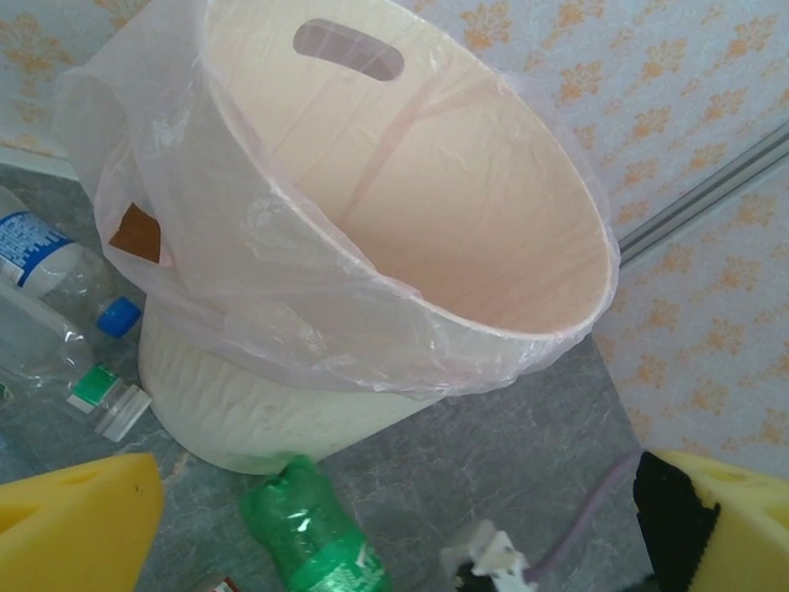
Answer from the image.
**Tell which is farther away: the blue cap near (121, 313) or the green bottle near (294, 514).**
I think the blue cap.

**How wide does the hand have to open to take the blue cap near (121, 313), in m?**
Roughly 0.031 metres.

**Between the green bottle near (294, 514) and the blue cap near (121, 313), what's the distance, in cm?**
Around 20.9 centimetres, point to point.

